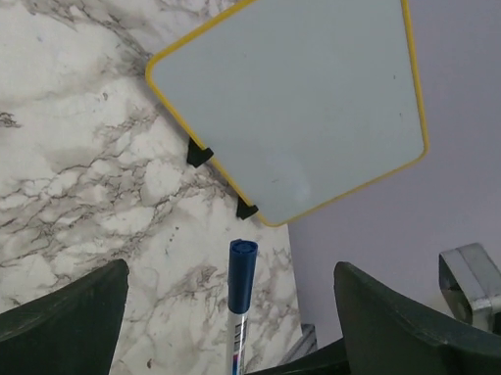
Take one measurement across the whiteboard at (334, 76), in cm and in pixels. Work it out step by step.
Actual size ≈ 27.7 cm
Endpoints: (196, 141), (411, 41)
Size in pixels = √((411 - 196)² + (141 - 41)²) = 237 px
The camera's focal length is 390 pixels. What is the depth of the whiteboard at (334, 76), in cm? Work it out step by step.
Depth = focal length · actual size / size in pixels = 390 · 27.7 / 237 = 45.6 cm
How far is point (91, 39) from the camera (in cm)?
37.2
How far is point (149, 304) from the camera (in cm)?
40.9
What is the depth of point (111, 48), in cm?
39.6
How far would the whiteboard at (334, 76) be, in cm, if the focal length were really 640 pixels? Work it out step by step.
Depth = focal length · actual size / size in pixels = 640 · 27.7 / 237 = 74.8 cm
